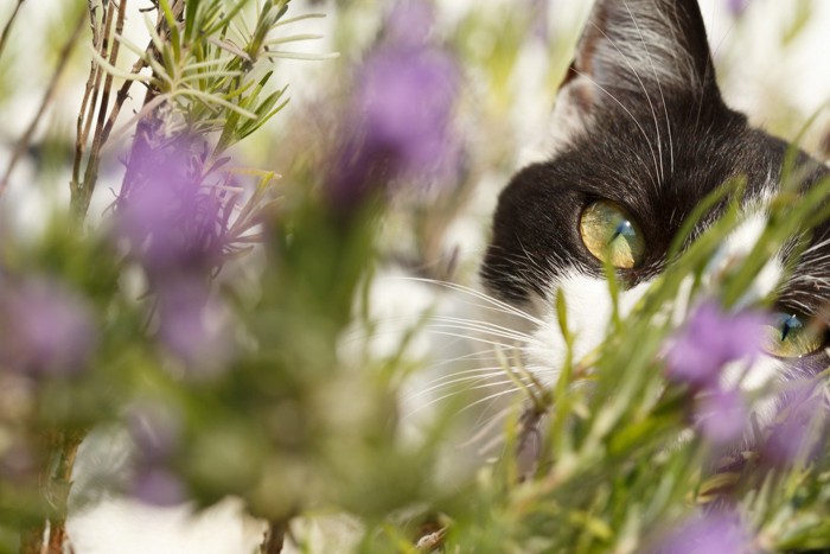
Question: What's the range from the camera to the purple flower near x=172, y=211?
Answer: approx. 8.6 in

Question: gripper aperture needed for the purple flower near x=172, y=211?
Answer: approx. 0.8 in

